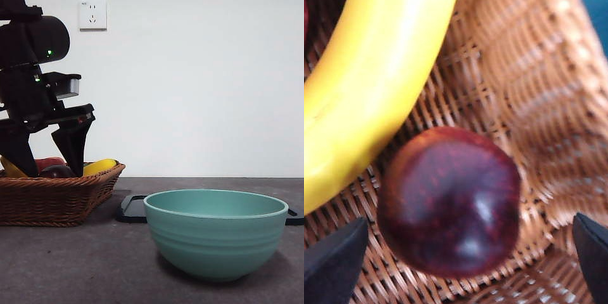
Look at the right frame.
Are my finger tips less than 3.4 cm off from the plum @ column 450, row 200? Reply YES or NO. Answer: YES.
